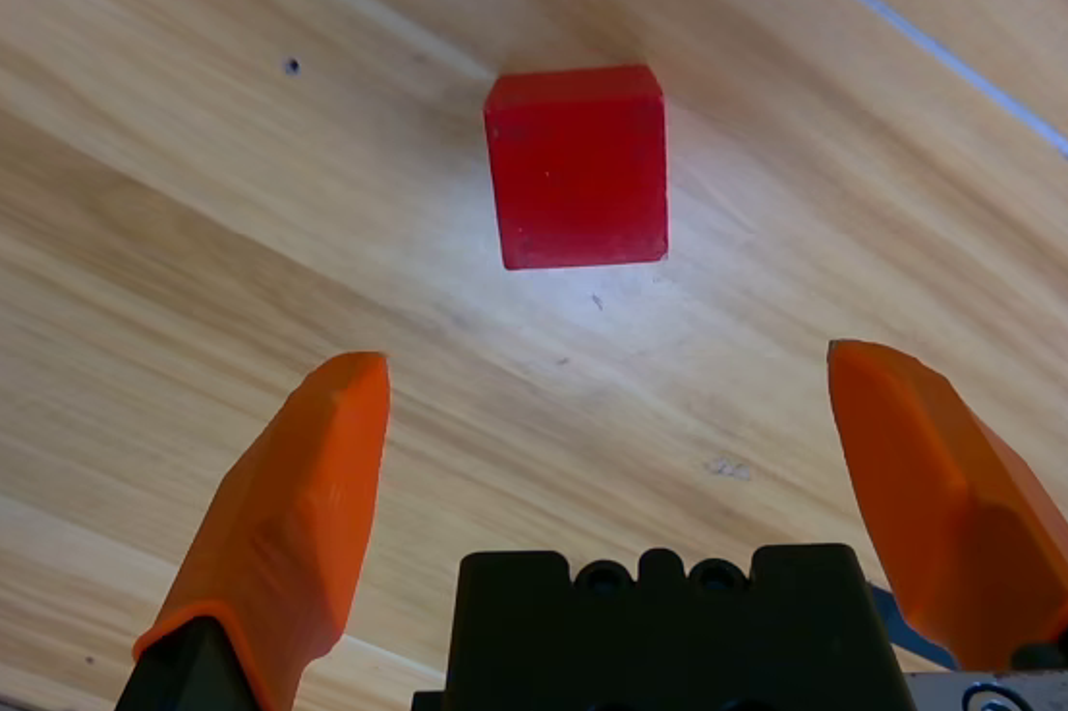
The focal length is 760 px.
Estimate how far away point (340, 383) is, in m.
0.120
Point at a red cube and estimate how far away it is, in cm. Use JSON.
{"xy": [574, 138], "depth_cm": 16.9}
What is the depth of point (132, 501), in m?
0.271
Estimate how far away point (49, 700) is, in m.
0.322
